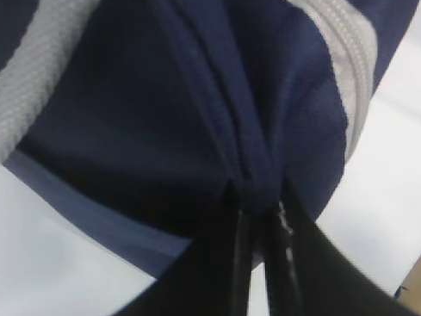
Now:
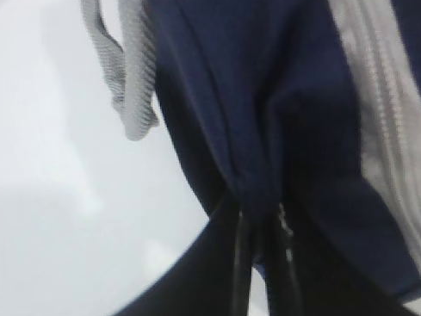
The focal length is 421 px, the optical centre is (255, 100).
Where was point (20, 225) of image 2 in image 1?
out of view
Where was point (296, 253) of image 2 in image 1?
on the gripper
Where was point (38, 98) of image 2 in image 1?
out of view
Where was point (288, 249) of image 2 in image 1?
on the gripper
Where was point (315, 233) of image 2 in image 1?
on the gripper
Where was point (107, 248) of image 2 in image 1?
out of view
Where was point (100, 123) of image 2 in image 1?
out of view
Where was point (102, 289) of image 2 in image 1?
out of view
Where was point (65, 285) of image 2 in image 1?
out of view
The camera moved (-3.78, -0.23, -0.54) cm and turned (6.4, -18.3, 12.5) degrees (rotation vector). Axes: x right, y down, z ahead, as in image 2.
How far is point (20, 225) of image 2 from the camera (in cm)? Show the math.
Match in image 1: out of view, so can't triangulate
Estimated depth ≈ 30.1 cm
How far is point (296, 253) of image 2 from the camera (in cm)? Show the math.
Match in image 1: it moves with the camera, so can't triangulate
Estimated depth ≈ 8.0 cm
